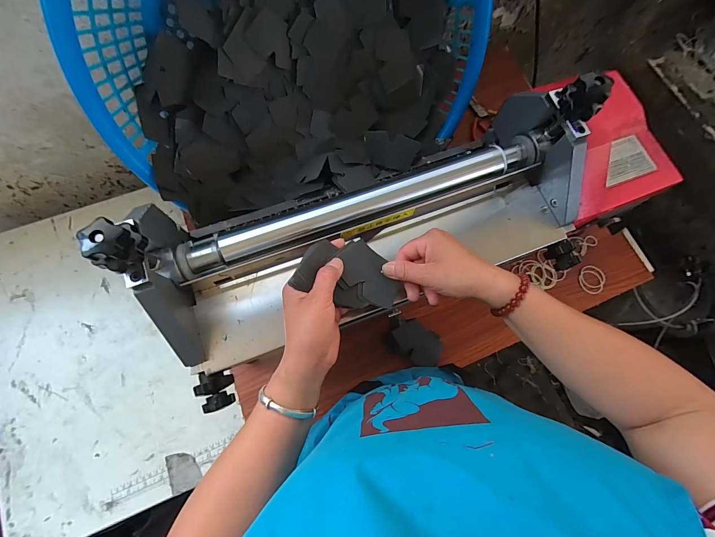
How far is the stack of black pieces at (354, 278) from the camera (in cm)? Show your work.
Opposite edges: (303, 255), (400, 295)
True span ≈ 11.8 cm
Apparent span = sqrt((400 - 303)^2 + (295 - 255)^2) = 105 px
Focal length ≈ 330 px
Depth = focal length * true span / apparent span = 330 * 11.8 / 105 = 37.1 cm
